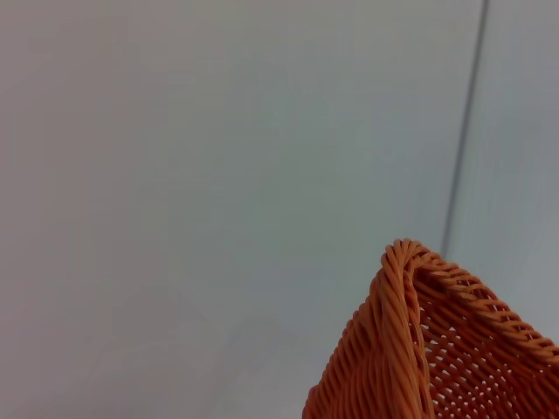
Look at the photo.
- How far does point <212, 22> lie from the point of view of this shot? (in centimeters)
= 29.8
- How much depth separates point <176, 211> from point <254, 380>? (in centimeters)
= 9.0
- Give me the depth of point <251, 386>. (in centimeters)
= 42.7
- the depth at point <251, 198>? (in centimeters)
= 35.8
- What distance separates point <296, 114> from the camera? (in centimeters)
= 34.4
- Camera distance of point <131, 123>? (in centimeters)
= 30.5
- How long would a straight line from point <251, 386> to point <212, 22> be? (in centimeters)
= 27.7
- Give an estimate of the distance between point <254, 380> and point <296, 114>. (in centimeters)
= 21.7
